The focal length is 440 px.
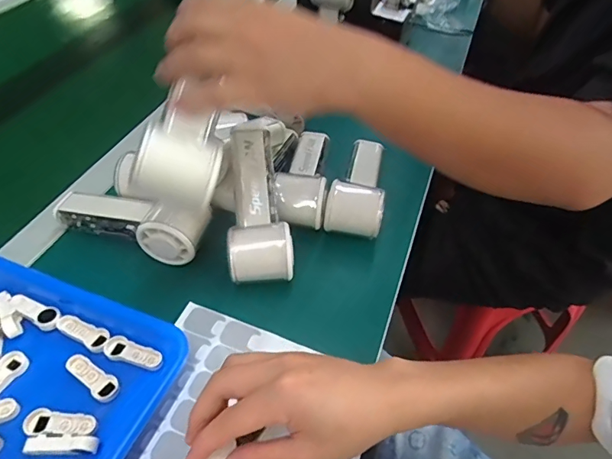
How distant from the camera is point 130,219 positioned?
0.451 meters

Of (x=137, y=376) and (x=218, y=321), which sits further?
(x=218, y=321)

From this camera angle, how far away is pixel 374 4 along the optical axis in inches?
27.61

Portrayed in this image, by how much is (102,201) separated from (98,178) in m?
0.037

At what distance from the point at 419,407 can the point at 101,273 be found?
0.343 m

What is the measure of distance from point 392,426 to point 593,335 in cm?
137.5

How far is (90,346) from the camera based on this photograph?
39.2 centimetres

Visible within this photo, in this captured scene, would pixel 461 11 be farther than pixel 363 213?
Yes

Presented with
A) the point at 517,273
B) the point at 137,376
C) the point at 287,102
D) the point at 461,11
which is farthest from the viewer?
the point at 461,11

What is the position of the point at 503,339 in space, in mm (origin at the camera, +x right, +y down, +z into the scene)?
(559, 310, 1204)

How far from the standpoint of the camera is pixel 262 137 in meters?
0.440

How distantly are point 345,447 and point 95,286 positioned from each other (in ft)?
1.033

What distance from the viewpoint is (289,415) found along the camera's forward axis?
0.263 m

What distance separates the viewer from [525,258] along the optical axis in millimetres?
675

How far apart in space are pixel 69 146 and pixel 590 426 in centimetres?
89.0

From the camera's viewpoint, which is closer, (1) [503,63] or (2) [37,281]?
(2) [37,281]

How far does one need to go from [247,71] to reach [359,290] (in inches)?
9.63

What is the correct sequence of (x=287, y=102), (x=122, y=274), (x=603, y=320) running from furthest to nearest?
(x=603, y=320) → (x=122, y=274) → (x=287, y=102)

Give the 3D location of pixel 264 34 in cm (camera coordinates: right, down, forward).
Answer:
(-2.8, -13.3, 30.5)

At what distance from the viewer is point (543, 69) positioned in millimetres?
762

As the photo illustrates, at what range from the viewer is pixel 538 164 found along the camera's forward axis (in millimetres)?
351

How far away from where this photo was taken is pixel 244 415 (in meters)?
0.271

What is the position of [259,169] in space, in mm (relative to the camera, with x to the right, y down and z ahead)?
(-45, -59, 437)
